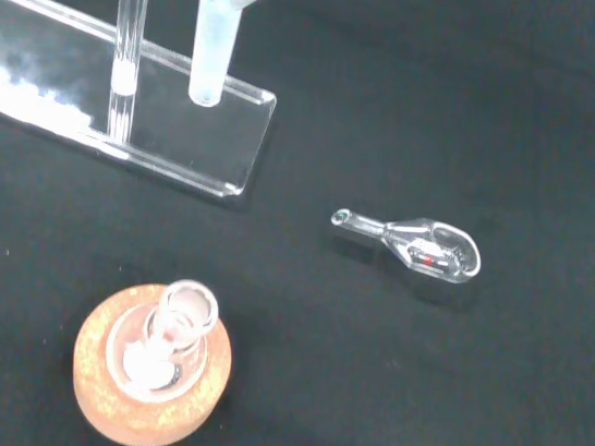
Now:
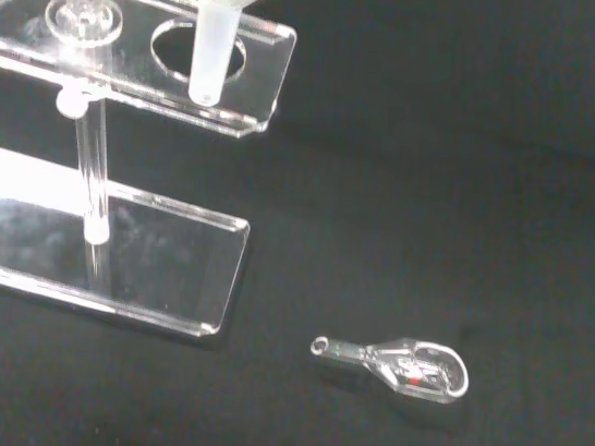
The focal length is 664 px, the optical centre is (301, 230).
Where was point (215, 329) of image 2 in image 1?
[238, 190]
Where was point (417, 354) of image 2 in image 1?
[434, 235]
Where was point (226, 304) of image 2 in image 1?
[249, 170]
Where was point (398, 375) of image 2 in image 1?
[412, 254]
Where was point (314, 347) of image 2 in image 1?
[334, 217]
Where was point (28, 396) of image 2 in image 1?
[53, 228]
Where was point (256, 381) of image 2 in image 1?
[276, 243]
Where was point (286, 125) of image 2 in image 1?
[314, 9]
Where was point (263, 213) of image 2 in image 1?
[285, 88]
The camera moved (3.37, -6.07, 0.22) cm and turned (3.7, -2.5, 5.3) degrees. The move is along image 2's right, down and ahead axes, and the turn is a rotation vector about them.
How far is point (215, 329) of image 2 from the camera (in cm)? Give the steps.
Same point in image 1: (238, 190)
Lens distortion: small
With the camera's turn undone = (238, 190) rotated by (-3.7, 2.5, -5.3) degrees = (266, 238)
Shift in y = 238 − 329 = -91 px
Pixels from centre = 238 − 230 = 8 px
Depth = (focal length × move down − pixels from centre × move ahead) ÷ shift = (664 × (-6.07) − 8 × 0.22) ÷ (-91) = (-4030.48 − 1.76) ÷ (-91) = -4032.24 ÷ (-91) = 44.3 cm
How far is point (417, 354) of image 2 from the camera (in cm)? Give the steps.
Same point in image 1: (434, 235)
Lens distortion: small
With the camera's turn undone = (434, 235) rotated by (-3.7, 2.5, -5.3) degrees = (467, 264)
Shift in y = 264 − 354 = -90 px
Pixels from centre = 264 − 230 = 34 px
Depth = (focal length × move down − pixels from centre × move ahead) ÷ shift = (664 × (-6.07) − 34 × 0.22) ÷ (-90) = (-4030.48 − 7.48) ÷ (-90) = -4037.96 ÷ (-90) = 44.9 cm
